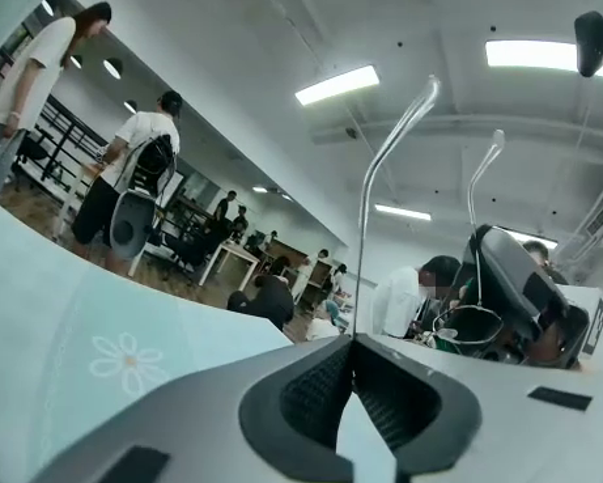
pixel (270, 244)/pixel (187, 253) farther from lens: Pixel (270, 244).
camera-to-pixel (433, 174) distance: 3.0 m.
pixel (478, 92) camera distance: 1.4 m.
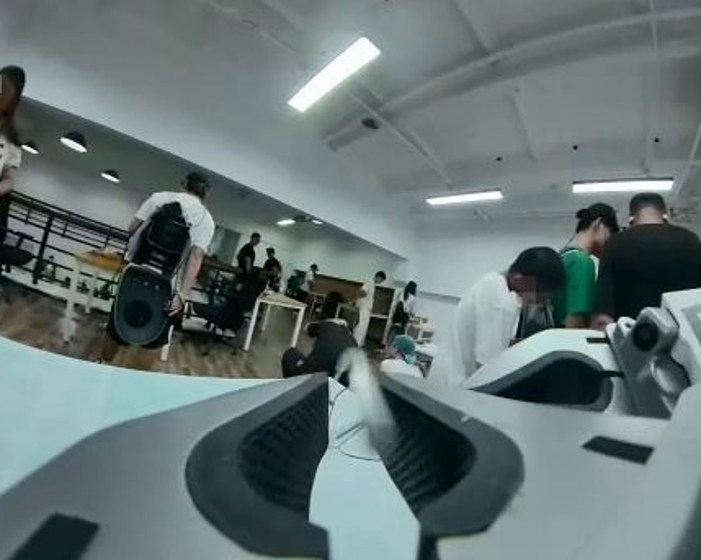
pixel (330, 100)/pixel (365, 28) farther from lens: Pixel (330, 100).
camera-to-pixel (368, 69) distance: 2.3 m.
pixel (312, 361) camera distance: 1.6 m.
